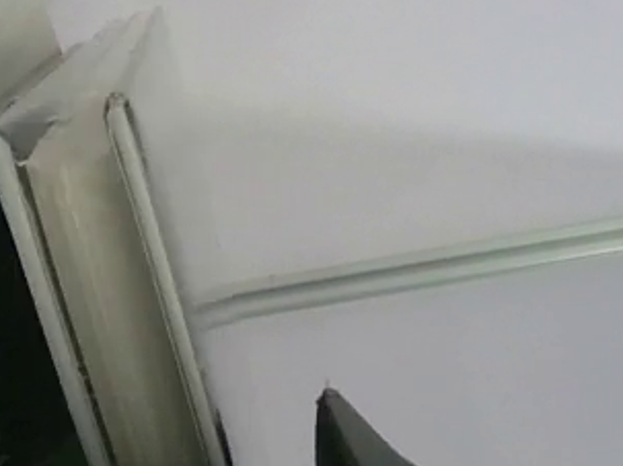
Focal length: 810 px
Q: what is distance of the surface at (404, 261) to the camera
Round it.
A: Roughly 75 centimetres from the viewpoint.
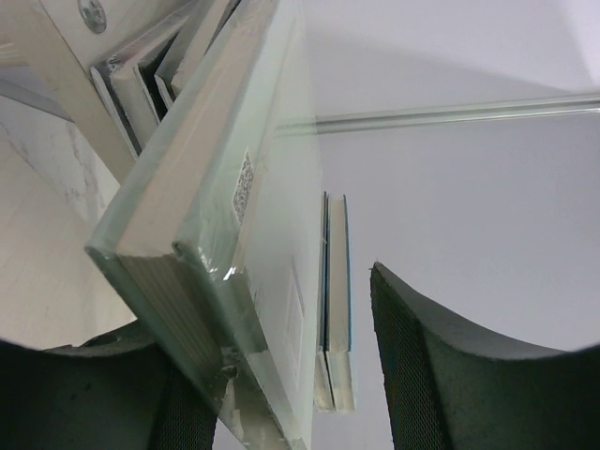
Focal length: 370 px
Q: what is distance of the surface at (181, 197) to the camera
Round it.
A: Roughly 7 centimetres from the viewpoint.
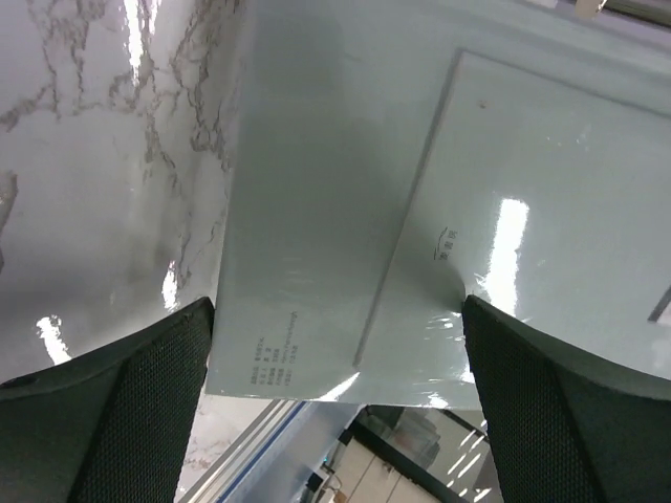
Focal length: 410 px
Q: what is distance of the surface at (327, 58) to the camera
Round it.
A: Roughly 10 centimetres from the viewpoint.
